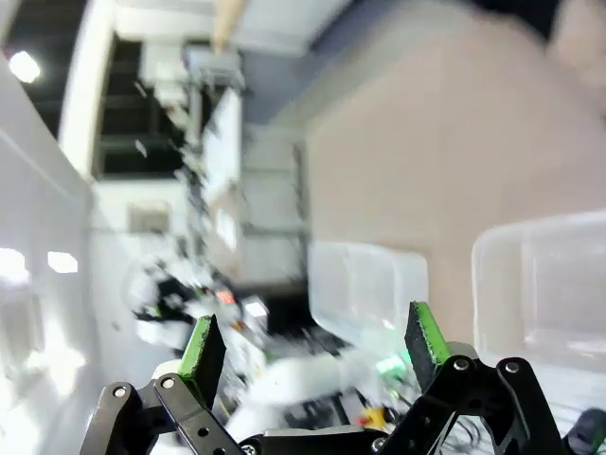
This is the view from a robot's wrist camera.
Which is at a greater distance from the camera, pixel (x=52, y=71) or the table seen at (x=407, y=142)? pixel (x=52, y=71)
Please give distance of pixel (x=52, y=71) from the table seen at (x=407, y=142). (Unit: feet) 13.6
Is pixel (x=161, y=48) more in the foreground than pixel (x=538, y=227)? No.
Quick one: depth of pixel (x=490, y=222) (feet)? 1.6
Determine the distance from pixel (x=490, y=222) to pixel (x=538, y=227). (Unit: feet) 0.3
